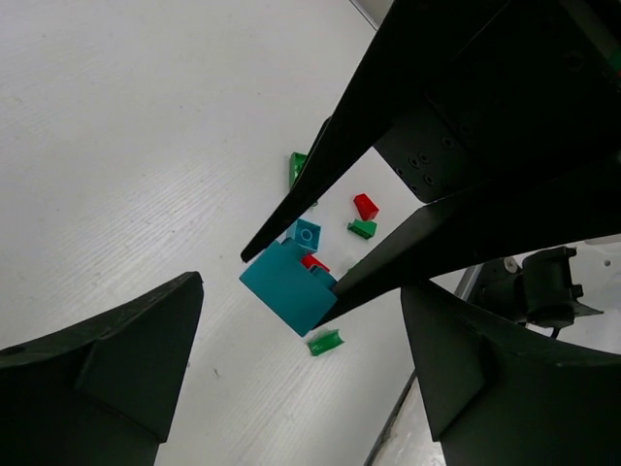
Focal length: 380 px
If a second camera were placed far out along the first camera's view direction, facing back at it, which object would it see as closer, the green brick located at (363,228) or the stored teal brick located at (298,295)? The green brick
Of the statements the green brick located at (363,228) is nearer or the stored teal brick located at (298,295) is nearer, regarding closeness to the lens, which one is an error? The green brick is nearer
